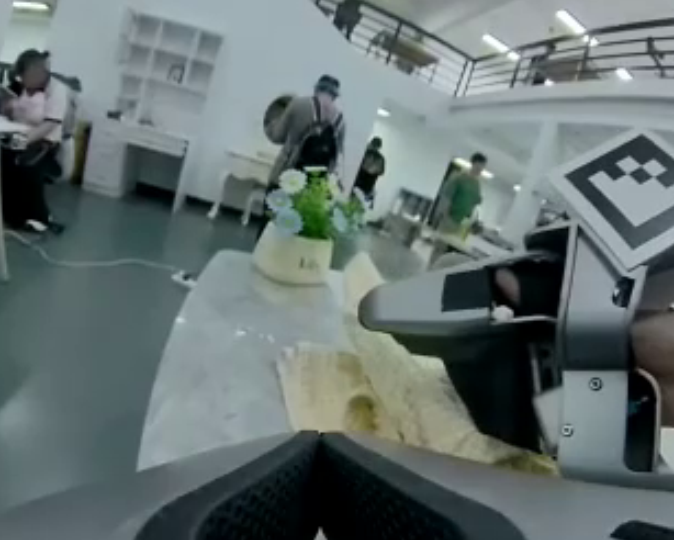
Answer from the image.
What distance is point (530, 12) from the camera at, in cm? 490.9 centimetres
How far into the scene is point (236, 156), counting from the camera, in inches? 126.3 inches
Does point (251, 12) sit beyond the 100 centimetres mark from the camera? yes
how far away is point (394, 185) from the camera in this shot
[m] 6.779 metres
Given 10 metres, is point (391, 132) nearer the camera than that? yes
